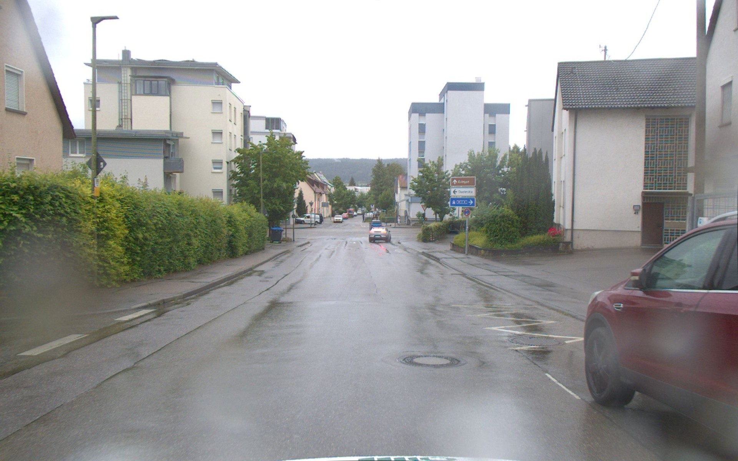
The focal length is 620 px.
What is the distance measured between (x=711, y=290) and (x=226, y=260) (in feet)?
84.7

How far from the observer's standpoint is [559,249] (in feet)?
100

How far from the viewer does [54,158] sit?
70.5 ft

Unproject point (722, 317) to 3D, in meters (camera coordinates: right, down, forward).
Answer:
(2.23, 0.55, 3.99)

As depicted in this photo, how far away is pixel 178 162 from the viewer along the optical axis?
52358mm

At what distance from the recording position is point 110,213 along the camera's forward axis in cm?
1525

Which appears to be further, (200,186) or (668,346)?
(200,186)

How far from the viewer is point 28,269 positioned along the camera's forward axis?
1219cm

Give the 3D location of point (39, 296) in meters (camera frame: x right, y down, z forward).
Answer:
(-6.86, 1.36, 12.70)

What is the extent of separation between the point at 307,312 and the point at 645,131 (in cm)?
2458

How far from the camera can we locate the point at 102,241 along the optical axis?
49.5ft

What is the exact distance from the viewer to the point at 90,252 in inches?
550

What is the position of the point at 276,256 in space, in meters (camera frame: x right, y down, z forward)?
(-5.36, 1.57, 33.82)

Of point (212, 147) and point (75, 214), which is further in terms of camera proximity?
point (212, 147)

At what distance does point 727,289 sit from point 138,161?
174 feet

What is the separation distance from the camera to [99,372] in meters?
6.79

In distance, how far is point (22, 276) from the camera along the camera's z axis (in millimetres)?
12169

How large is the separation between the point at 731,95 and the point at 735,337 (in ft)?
65.9

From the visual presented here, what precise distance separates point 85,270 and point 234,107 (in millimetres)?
52262

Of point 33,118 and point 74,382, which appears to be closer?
point 74,382

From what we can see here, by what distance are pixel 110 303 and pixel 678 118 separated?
90.2 ft

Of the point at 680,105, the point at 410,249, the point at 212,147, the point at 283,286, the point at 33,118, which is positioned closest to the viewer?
the point at 283,286

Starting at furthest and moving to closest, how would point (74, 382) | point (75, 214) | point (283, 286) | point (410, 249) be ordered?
1. point (410, 249)
2. point (283, 286)
3. point (75, 214)
4. point (74, 382)
